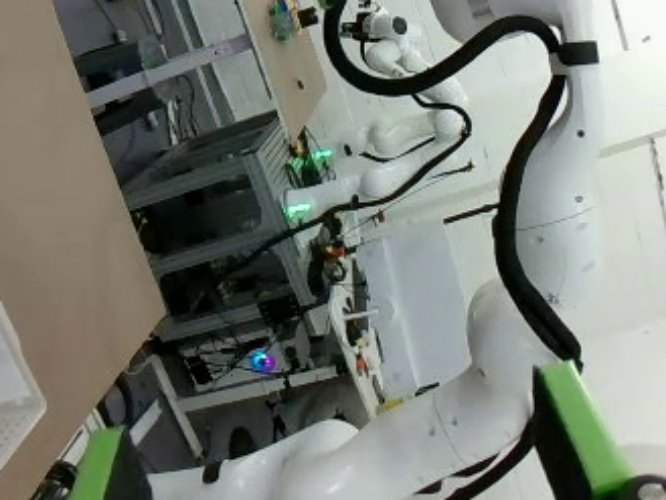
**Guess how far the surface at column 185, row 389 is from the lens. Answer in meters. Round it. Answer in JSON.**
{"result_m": 3.01}

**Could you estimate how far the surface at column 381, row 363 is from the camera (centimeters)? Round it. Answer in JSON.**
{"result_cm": 278}

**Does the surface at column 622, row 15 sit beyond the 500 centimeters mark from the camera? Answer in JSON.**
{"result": false}

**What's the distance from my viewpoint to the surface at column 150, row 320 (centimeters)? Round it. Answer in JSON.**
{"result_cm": 107}

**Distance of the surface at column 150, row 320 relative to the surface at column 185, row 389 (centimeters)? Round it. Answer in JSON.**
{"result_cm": 203}

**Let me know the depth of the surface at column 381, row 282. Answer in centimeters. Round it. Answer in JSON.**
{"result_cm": 272}

